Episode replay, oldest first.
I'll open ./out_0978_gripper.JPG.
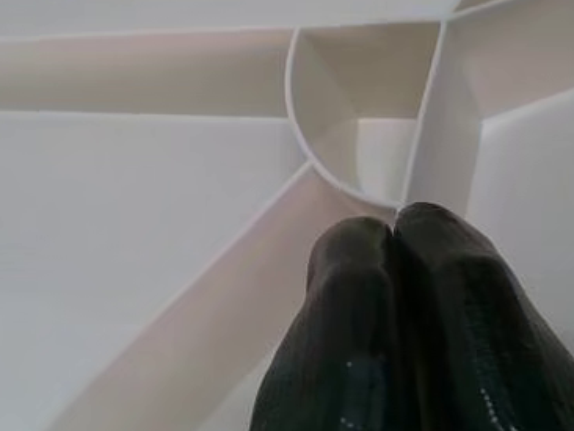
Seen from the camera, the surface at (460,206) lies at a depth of 5 in.
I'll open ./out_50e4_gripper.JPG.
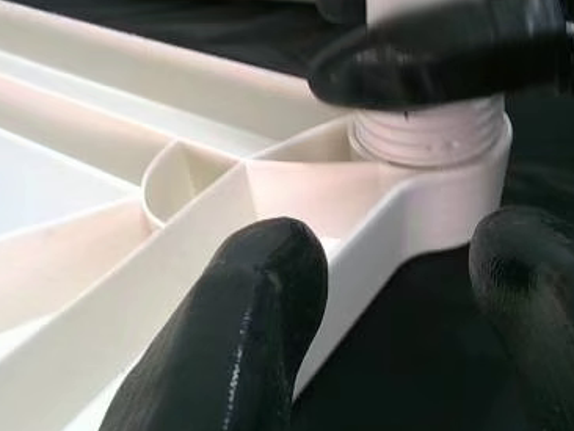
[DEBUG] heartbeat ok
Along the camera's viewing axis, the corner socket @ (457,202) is 8 in out.
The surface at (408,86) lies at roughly 6 in from the camera.
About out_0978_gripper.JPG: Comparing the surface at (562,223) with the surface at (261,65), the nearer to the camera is the surface at (562,223).
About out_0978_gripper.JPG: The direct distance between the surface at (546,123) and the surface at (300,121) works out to 2 in.
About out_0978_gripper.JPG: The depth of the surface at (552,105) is 5 in.
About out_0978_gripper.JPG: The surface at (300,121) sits 5 in from the camera.
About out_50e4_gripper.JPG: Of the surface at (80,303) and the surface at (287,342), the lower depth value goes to the surface at (287,342).
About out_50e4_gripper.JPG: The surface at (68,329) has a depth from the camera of 6 in.
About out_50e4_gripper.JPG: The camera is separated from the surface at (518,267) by 3 in.
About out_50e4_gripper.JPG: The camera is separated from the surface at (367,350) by 8 in.
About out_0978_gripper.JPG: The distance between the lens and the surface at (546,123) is 5 in.
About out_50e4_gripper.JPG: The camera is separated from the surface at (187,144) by 9 in.
